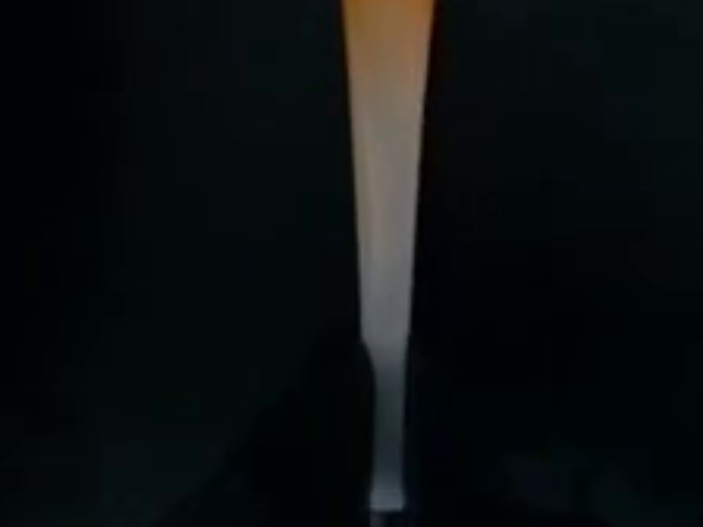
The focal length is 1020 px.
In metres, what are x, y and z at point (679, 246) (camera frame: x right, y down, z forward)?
(0.031, -0.002, 0.098)

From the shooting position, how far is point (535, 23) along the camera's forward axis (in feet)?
0.318

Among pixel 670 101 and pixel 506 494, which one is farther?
pixel 670 101

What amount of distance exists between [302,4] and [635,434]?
53mm

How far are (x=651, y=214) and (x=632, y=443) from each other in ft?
0.073

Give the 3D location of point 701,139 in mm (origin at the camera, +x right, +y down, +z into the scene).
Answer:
(33, -12, 97)

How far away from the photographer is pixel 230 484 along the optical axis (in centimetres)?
7.2

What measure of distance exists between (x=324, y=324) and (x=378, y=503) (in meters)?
0.019

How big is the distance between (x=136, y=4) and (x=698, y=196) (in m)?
0.060

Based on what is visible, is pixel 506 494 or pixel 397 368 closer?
pixel 506 494

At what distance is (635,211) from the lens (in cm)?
9.9

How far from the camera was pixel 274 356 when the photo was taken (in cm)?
10.6

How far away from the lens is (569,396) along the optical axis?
0.100m

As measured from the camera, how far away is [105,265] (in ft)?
0.357

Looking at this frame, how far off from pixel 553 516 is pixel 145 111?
0.199 feet

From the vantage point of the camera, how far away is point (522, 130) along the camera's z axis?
0.323ft

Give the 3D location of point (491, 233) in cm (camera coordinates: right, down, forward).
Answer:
(1.4, -0.3, 10.0)

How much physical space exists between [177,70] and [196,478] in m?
0.044

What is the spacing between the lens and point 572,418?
10.0 cm

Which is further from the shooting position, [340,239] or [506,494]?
[340,239]

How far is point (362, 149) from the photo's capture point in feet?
0.329
